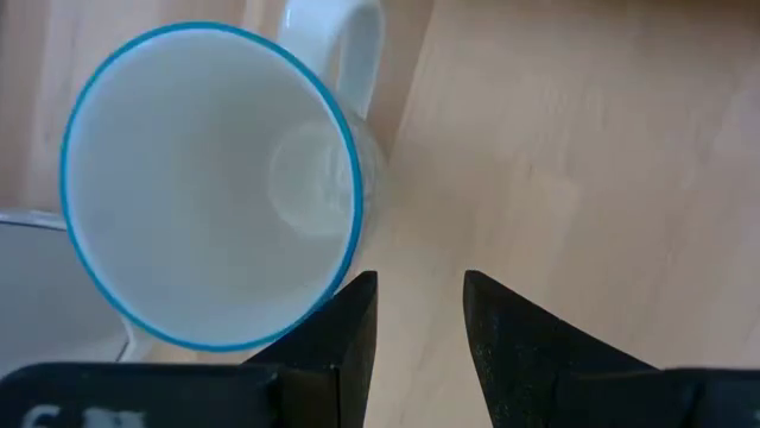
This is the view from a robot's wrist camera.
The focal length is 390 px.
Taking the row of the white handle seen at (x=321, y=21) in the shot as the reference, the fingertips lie below it.
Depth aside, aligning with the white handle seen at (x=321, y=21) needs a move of 27 mm to the left and 70 mm up.
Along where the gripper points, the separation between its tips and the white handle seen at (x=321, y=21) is 22 mm.
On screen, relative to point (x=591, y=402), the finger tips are higher.
